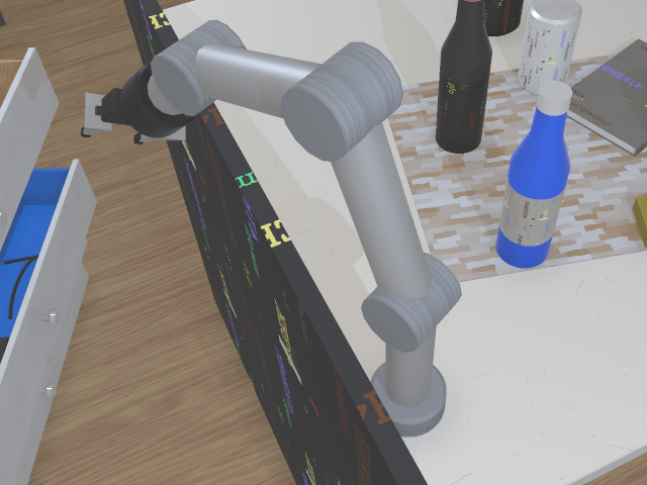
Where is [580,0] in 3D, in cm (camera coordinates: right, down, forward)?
(40.0, -37.6, 118.4)

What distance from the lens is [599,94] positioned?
102.2 cm

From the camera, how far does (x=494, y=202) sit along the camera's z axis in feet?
3.051

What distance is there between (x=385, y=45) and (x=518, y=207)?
1.457ft

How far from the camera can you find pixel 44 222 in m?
1.654

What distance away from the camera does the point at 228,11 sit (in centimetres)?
122.3

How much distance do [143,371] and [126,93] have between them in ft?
3.717

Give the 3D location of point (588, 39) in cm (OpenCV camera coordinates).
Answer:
(39.0, -29.8, 112.1)

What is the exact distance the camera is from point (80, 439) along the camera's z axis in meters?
1.641

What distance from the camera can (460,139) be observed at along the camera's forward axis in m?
0.968

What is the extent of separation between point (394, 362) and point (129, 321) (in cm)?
126.5

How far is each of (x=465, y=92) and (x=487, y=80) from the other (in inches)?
1.26

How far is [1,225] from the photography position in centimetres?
119.4

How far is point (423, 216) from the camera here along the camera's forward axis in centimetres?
92.3

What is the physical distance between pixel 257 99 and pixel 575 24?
1.865ft

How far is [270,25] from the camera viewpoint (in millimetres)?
1192

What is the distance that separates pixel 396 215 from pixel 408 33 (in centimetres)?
67.4

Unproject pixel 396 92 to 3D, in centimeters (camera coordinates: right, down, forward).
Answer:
(4.9, -10.1, 51.5)
